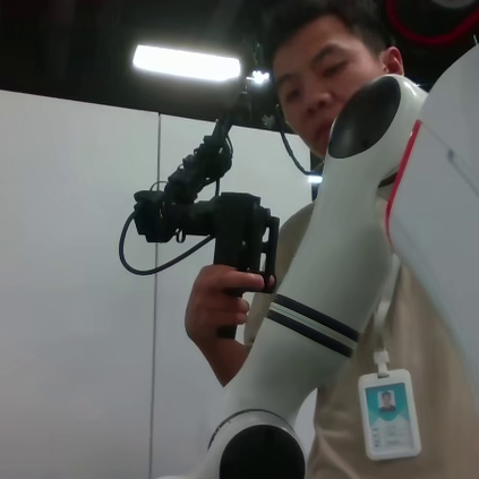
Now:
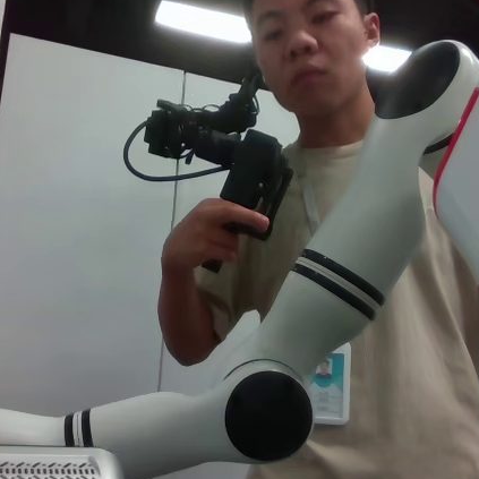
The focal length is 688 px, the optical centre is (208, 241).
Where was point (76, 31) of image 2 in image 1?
[55, 80]
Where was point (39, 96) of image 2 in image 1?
[15, 148]
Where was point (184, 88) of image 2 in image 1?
[159, 131]
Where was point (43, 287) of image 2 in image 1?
[28, 338]
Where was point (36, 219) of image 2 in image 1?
[18, 270]
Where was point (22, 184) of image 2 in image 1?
[2, 235]
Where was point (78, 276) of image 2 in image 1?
[63, 325]
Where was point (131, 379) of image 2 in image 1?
[123, 426]
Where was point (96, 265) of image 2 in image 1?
[81, 312]
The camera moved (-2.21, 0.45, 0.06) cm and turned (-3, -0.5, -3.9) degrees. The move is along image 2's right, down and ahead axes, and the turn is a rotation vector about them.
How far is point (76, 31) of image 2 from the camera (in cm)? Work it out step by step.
Same point in image 1: (55, 80)
Lens distortion: small
With the camera's turn undone = (55, 80) rotated by (3, 0.5, 3.9) degrees = (72, 32)
Shift in x = 72 − 76 = -4 px, too small to triangulate
Estimated depth ≈ 339.6 cm
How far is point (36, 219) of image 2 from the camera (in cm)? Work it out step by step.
Same point in image 1: (18, 270)
Lens distortion: small
With the camera's turn undone = (18, 270) rotated by (3, 0.5, 3.9) degrees = (24, 221)
Shift in x = 24 − 36 = -12 px
Pixels from centre = 24 − 208 = -184 px
Depth = (focal length × move right − pixels from centre × move ahead) / shift = (688 × (-2.21) − (-184) × 0.06) / (-12) = (-1520.48 − (-11.04)) / (-12) = -1509.44 / (-12) = 125.8 cm
